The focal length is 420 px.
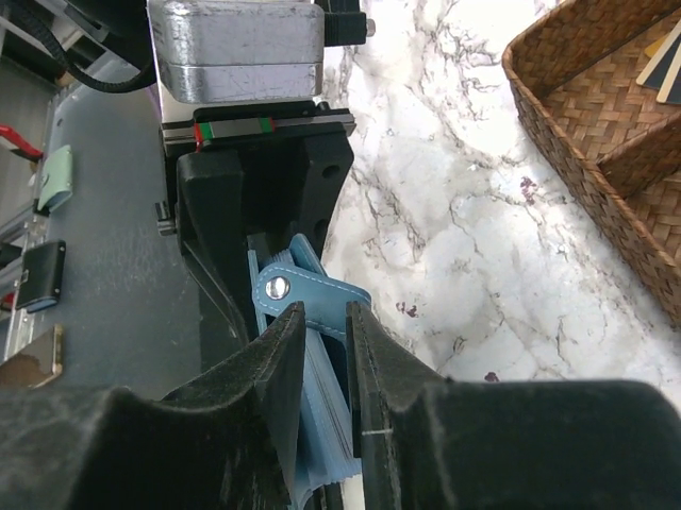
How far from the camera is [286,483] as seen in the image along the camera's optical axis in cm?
11.7

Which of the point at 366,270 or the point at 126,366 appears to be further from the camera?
the point at 126,366

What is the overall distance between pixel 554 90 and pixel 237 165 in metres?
0.292

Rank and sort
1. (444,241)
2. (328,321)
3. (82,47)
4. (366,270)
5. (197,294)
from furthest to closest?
(82,47)
(197,294)
(366,270)
(444,241)
(328,321)

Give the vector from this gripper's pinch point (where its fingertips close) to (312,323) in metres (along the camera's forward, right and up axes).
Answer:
(0.010, -0.006, -0.006)

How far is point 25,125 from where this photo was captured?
8.134ft

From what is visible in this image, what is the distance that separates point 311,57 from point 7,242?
36.32 inches

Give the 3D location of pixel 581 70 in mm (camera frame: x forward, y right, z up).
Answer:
(322, 186, 147)

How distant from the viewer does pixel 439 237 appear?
34.9 cm

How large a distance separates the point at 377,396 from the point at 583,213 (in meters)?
0.286

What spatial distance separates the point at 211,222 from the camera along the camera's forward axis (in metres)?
0.165

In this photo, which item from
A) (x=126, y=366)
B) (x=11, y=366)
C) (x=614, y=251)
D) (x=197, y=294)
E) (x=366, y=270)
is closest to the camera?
(x=614, y=251)

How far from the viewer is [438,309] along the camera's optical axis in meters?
0.332

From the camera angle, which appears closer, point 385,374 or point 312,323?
point 385,374

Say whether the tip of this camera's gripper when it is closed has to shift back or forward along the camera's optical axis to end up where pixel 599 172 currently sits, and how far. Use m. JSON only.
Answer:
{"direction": "forward", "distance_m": 0.078}

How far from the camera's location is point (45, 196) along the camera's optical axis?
72.8 centimetres

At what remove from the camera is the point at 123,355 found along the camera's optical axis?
1.713 feet

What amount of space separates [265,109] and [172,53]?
6.3 cm

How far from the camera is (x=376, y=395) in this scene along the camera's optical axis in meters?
0.073

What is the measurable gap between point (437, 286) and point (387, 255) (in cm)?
5.5

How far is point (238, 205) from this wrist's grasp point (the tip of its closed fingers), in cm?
5.5

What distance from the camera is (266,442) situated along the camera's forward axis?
91 millimetres

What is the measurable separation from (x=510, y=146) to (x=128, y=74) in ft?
2.311

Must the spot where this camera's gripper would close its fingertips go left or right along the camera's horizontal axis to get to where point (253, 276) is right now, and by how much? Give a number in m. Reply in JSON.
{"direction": "left", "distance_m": 0.032}

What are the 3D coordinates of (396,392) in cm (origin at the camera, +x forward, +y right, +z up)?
(7.2, 0.9, -2.3)

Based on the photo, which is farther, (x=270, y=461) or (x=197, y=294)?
(x=197, y=294)

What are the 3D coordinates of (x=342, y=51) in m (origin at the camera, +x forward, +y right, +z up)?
(0.476, -0.002, 0.237)
